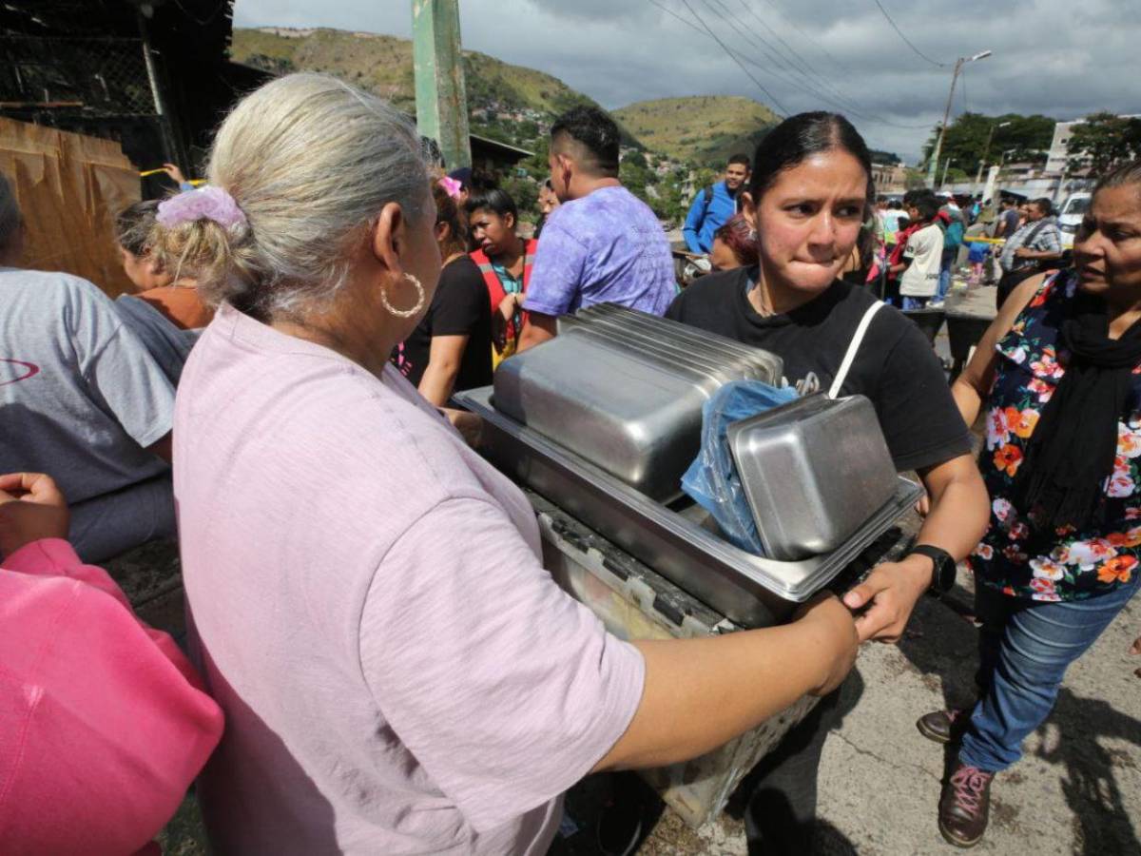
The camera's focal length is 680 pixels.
Query: The brown ankle boot at x=965, y=806 — how wide is it in reality (inches)? Round it. Return JSON.
Result: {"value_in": 4}
Query: I want to know how far the blue plastic bag at x=720, y=462 is from the camera. Measure in inches. Round it. Return JSON.
Result: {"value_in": 32}
